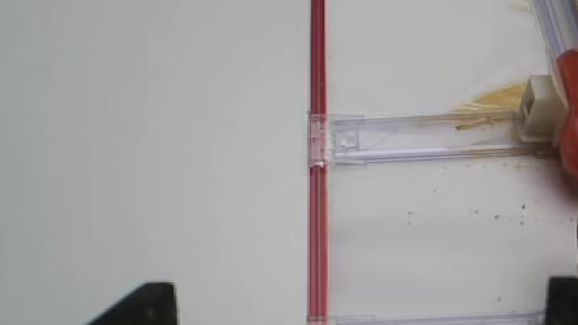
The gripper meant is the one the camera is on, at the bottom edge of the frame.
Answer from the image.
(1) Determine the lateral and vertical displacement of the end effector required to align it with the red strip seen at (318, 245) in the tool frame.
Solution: 2.2 cm to the left / 10.1 cm down
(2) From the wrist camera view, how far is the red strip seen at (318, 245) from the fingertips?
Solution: 24.8 cm
